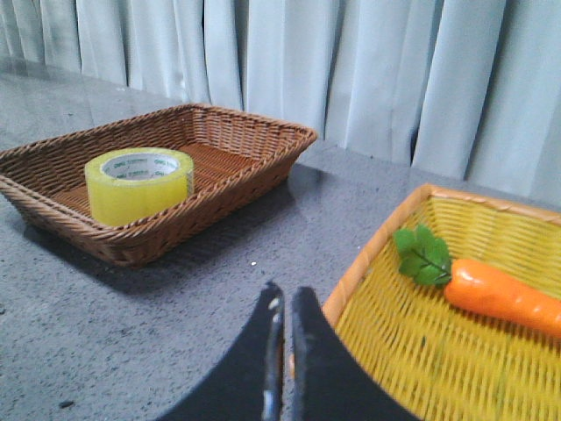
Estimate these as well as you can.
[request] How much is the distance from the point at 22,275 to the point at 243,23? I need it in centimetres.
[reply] I'd say 55.1 centimetres.
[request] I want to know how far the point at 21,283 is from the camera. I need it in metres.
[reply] Its depth is about 0.376 metres.
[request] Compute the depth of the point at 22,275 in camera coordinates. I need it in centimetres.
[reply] 38.5 centimetres from the camera.
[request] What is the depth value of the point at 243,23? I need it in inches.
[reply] Looks like 29.6 inches.
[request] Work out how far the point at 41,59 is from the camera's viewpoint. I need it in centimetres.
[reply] 118.9 centimetres or so.
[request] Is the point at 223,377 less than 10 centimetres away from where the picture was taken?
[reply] Yep
